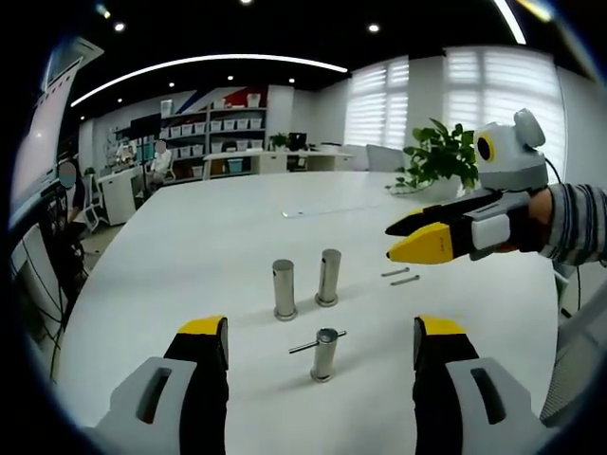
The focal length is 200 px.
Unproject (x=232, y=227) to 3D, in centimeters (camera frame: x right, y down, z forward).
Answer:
(-17.2, -0.8, 39.1)

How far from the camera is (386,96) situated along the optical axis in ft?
9.27

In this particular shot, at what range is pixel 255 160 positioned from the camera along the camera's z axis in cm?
290.6

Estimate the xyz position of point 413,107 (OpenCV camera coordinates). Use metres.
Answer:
(1.484, -1.911, 2.396)

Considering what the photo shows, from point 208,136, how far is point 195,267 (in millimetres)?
4799

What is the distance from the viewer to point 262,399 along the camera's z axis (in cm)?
11.2

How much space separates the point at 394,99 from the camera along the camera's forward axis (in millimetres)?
2691

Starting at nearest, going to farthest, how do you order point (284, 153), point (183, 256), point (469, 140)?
point (183, 256) < point (469, 140) < point (284, 153)

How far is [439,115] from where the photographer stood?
2038 mm

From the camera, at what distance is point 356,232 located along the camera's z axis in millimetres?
403

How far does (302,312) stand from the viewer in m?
0.21

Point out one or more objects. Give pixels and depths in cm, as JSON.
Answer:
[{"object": "loose cotter pins", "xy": [405, 281], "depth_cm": 26.3}]

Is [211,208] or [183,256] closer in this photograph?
[183,256]

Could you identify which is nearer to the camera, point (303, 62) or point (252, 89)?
point (303, 62)

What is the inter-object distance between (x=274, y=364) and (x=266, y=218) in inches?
13.48

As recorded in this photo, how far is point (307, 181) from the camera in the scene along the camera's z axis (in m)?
0.85

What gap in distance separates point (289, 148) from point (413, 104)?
7.213 ft

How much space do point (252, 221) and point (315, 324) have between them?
294 mm
